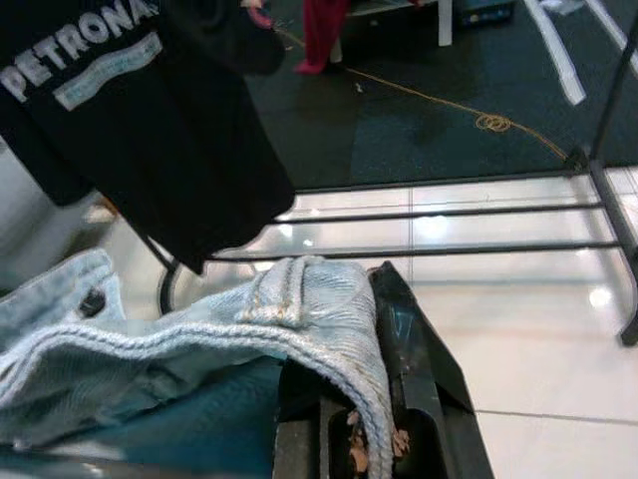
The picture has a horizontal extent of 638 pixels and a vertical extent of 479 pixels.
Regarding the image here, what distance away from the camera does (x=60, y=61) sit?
1.734 ft

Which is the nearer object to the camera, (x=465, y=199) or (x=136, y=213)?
(x=136, y=213)

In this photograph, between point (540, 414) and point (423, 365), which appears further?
point (540, 414)

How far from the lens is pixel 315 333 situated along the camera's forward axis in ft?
0.222

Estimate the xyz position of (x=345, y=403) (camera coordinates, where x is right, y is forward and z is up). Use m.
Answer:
(0.004, 0.060, -0.026)

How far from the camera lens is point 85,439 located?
99 millimetres

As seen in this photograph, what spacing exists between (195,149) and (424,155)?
0.696 metres

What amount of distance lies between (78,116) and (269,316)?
63.9cm

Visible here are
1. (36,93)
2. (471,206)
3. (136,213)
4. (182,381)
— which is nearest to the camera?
(182,381)

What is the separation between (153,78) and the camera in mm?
595

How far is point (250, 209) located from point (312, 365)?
0.795m

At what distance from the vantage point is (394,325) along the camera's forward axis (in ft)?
0.225

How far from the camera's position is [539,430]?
0.677 meters

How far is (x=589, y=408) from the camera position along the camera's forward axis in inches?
26.72

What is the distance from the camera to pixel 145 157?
0.662 metres

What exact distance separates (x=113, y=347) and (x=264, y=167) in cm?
72.7

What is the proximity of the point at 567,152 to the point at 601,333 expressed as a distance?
0.490 meters

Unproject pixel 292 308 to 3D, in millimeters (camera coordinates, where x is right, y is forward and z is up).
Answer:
(-5, 72, -13)

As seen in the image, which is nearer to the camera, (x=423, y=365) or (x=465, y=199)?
(x=423, y=365)

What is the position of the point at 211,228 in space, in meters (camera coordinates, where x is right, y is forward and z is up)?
(-0.219, 0.816, 0.012)

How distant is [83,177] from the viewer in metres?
0.635

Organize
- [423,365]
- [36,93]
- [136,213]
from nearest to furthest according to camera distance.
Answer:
1. [423,365]
2. [36,93]
3. [136,213]

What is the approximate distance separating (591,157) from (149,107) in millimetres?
883
